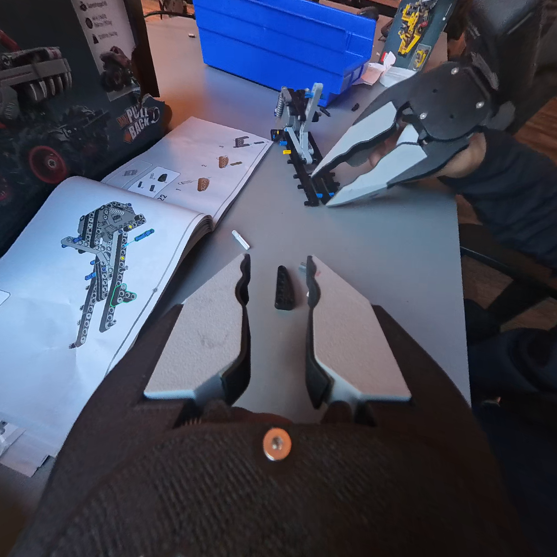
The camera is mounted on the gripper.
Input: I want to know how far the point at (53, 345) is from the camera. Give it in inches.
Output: 5.9 in
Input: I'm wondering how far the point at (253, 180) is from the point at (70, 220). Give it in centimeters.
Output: 18.0 cm
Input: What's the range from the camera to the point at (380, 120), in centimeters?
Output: 24.1 cm
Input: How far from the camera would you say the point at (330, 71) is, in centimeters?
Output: 38.6 cm
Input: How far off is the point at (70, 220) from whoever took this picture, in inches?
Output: 7.4 in
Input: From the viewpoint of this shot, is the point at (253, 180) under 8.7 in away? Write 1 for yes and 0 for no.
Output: 0
